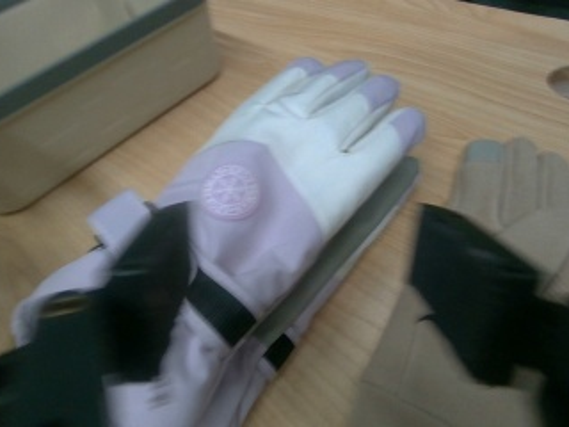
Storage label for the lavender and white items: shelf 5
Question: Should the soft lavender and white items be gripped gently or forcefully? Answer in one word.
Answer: Gently

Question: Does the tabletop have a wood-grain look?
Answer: Yes, it does.

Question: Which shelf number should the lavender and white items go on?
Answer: They should go on shelf 5.

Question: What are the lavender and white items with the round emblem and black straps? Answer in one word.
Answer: Gloves

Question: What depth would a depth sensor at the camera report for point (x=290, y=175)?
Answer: 18.9 centimeters

